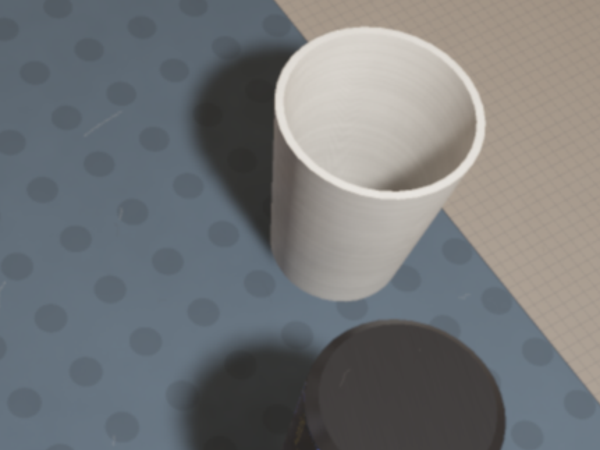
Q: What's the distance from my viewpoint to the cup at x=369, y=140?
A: 668 mm
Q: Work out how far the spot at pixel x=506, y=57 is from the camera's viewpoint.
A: 1804 mm
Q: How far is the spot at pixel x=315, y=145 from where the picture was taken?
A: 666 mm
